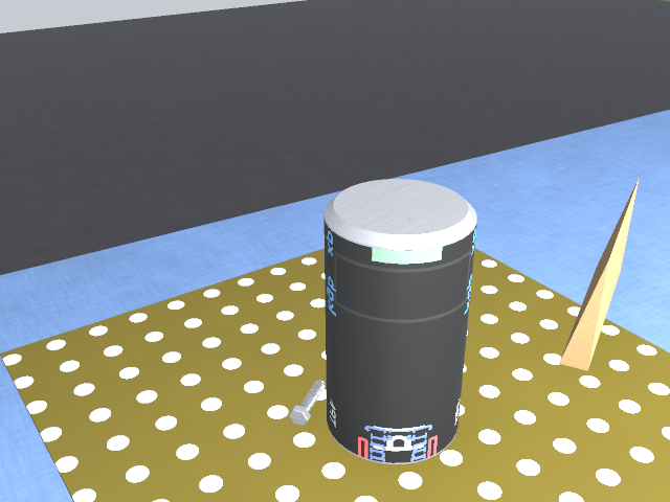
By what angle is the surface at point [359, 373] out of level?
about 90 degrees
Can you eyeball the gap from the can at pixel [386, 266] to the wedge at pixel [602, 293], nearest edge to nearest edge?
about 7.7 centimeters
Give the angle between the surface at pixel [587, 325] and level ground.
about 90 degrees
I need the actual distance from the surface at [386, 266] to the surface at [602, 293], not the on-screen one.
about 15.3 centimeters
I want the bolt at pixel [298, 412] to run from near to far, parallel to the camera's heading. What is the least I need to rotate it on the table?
about 22 degrees
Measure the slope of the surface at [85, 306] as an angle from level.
about 0 degrees
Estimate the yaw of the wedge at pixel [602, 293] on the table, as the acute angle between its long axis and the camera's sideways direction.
about 64 degrees
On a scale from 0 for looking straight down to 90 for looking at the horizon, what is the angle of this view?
about 62 degrees
